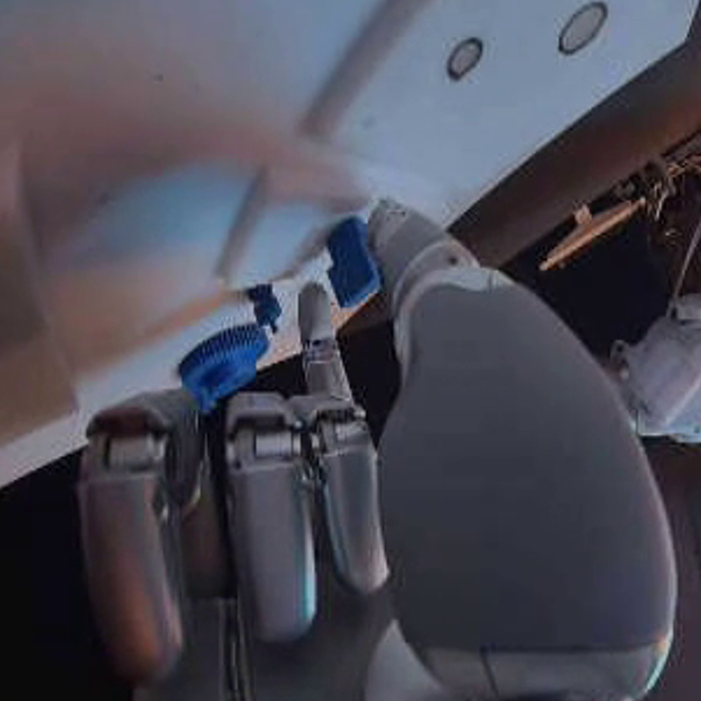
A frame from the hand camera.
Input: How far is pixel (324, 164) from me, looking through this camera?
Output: ~10.1 cm
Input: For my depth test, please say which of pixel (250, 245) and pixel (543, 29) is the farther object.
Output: pixel (250, 245)
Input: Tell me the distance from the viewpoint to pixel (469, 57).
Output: ~7.5 cm
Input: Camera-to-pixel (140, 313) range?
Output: ~11.7 cm
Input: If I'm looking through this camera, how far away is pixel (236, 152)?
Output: ~8.0 cm
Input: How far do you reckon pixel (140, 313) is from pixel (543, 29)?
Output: ~17.1 cm
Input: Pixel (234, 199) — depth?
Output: ~9.6 cm
